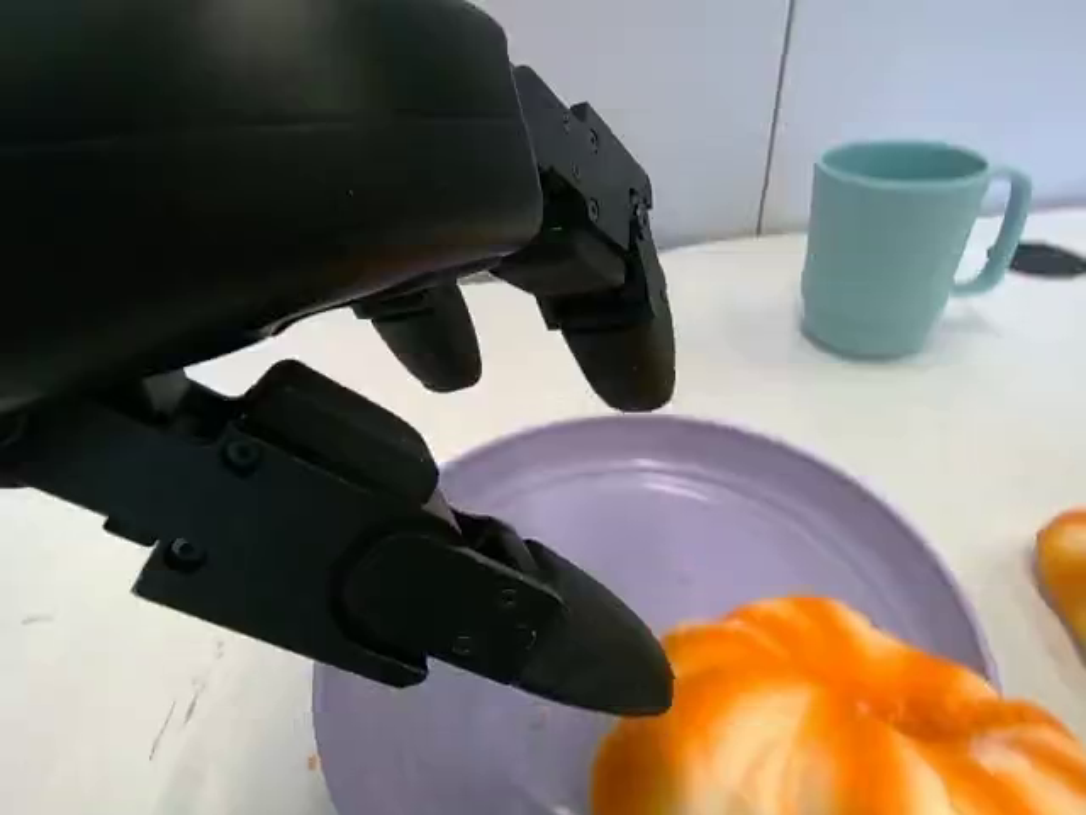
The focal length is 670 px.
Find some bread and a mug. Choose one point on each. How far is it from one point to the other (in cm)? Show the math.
Bread: pixel (798, 722), depth ~ 14.3 cm
Mug: pixel (898, 247), depth ~ 32.7 cm
Difference across the image ~ 18.9 cm
Depth difference = 32.7 - 14.3 = 18.4 cm
Distance = sqrt(difference across the image**2 + depth difference**2) = sqrt(18.9**2 + 18.4**2) = 26.4 cm
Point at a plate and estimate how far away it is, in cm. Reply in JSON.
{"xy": [715, 527], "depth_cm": 26.7}
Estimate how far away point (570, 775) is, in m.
0.19
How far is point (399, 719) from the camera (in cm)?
20.4
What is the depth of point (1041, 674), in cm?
21.3
